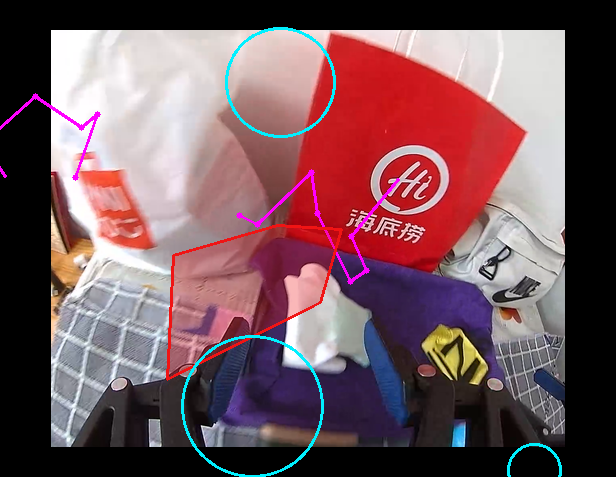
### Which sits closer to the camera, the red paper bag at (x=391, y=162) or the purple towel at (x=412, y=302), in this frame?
The red paper bag.

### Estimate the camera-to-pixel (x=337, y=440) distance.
14.0cm.

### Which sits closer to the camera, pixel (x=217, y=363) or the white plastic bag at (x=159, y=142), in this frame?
Pixel (x=217, y=363).

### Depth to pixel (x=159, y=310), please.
23.4cm.

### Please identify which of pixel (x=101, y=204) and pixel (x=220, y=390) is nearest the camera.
Pixel (x=220, y=390).

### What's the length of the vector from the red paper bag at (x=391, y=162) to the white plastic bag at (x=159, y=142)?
20.1cm.

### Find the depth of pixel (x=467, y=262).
33.3cm.

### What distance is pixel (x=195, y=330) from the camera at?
23.4cm.

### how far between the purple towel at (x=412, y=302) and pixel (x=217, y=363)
30.7cm.

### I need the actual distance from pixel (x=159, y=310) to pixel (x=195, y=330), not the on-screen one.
5.1cm.

